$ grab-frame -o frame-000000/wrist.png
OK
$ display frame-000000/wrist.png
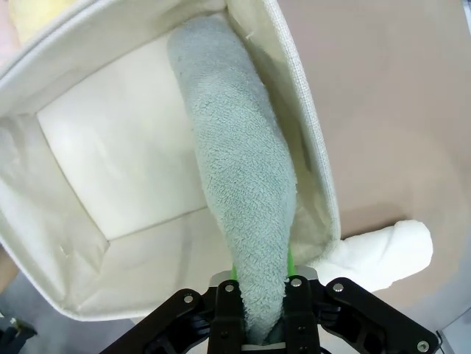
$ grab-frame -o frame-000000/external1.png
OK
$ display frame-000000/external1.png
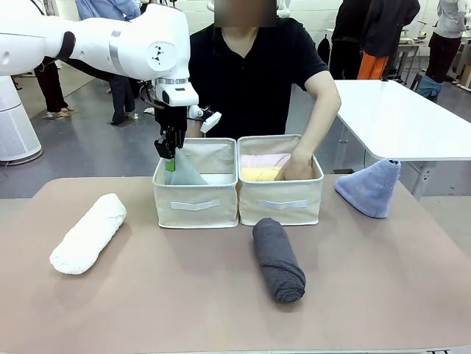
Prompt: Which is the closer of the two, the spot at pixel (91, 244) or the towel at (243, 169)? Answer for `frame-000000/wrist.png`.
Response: towel at (243, 169)

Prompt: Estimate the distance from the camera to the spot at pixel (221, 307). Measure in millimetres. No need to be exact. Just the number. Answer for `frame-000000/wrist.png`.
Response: 95

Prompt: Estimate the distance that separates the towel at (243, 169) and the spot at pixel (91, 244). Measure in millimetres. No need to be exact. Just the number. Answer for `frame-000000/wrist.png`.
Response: 234

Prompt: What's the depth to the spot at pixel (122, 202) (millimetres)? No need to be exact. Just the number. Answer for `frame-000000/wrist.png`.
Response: 289

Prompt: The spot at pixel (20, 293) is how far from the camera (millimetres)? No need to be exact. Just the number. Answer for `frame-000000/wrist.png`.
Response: 1369

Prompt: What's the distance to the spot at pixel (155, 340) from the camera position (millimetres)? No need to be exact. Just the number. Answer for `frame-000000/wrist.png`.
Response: 83

